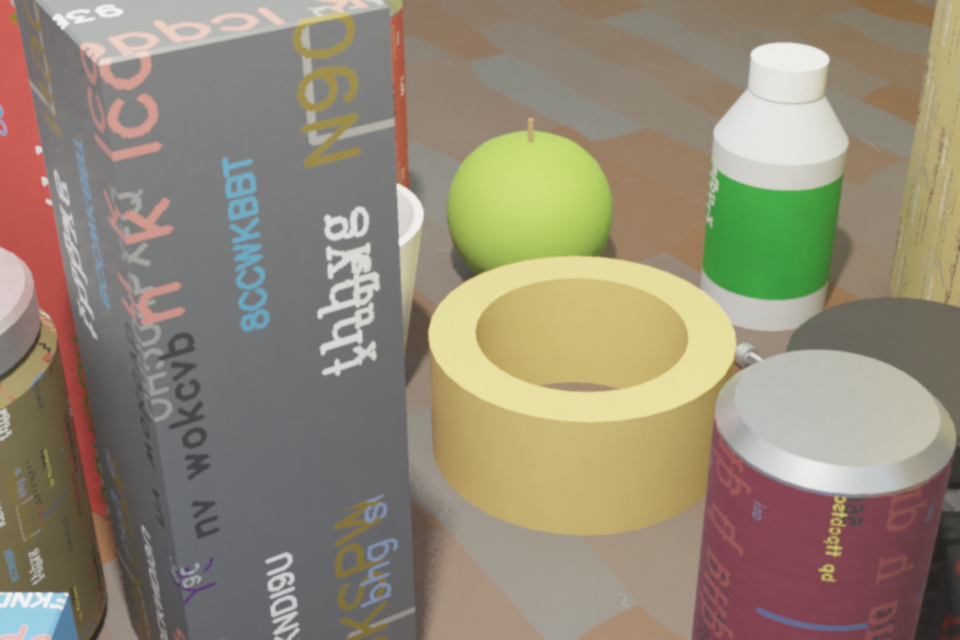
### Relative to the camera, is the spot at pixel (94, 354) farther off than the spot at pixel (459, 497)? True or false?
false

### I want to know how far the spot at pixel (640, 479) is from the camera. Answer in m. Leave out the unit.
0.470

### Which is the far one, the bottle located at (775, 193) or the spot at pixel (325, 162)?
bottle located at (775, 193)

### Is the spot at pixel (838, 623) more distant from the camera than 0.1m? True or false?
true

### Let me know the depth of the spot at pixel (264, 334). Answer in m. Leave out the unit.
0.332

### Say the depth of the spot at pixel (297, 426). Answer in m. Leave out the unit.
0.350

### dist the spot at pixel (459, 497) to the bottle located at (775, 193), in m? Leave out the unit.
0.178

